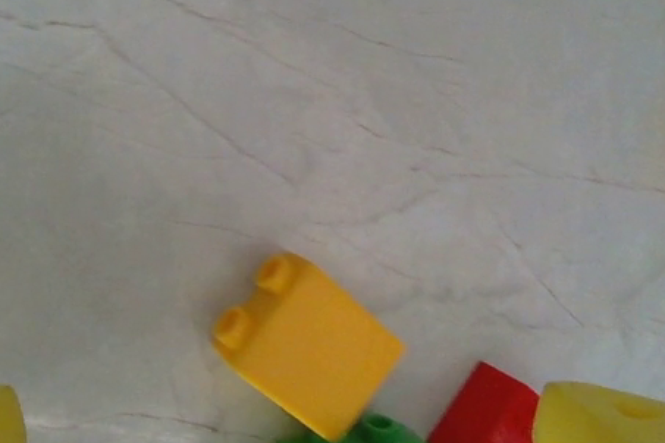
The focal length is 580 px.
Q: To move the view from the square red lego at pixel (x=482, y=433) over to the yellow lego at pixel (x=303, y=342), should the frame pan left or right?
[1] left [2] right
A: [1]
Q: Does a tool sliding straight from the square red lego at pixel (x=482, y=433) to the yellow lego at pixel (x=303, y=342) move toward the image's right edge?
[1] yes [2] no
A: [2]
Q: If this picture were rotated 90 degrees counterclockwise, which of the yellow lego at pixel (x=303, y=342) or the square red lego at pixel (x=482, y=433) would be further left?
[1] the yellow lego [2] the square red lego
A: [1]
